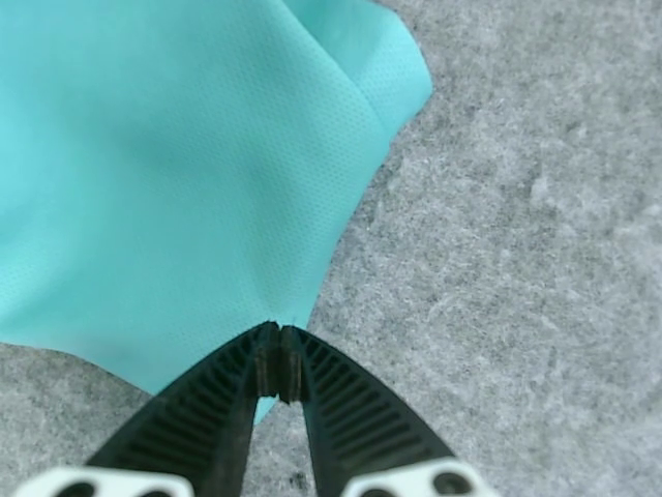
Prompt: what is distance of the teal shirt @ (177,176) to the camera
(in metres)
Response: 0.15 m.

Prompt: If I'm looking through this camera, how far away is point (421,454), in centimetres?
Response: 8 cm.

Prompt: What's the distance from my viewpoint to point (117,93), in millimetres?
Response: 150 mm.

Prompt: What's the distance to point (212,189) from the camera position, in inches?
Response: 6 in.

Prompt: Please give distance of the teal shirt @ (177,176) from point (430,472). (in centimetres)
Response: 12 cm.

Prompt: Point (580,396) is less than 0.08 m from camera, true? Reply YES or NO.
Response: NO.

